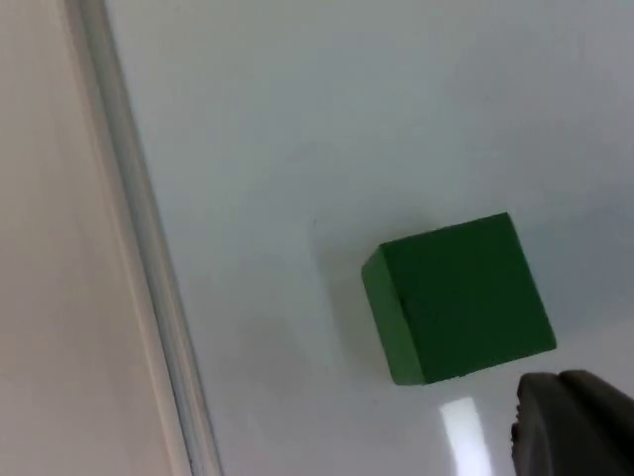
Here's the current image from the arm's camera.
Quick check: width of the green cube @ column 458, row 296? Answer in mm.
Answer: Approximately 65 millimetres.
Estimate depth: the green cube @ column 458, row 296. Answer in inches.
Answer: 8.3 inches or so.
